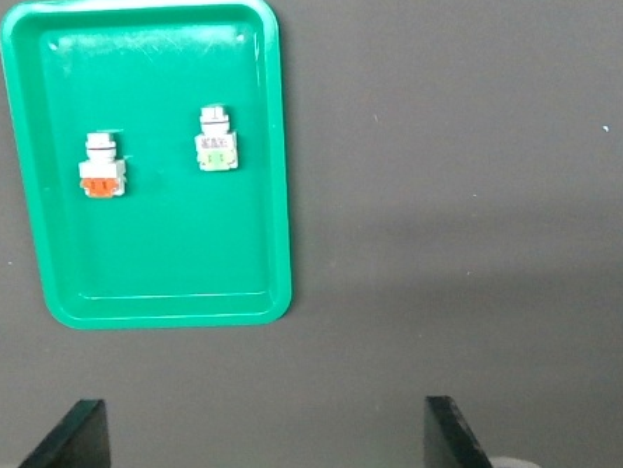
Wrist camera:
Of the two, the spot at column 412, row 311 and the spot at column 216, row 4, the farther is the spot at column 412, row 311.
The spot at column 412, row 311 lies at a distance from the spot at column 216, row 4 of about 37.5 centimetres.
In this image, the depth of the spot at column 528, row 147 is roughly 55.7 centimetres.
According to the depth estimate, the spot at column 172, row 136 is 55.2 centimetres from the camera.
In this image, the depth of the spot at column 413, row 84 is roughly 54.0 centimetres.
